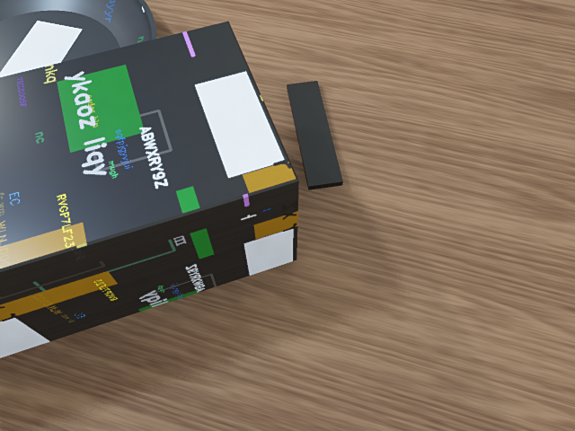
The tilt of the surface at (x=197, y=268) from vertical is 0 degrees.
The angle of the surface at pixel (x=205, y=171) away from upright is 90 degrees.
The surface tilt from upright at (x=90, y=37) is 90 degrees.
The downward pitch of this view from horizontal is 61 degrees.
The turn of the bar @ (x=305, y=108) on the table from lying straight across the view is 81 degrees.
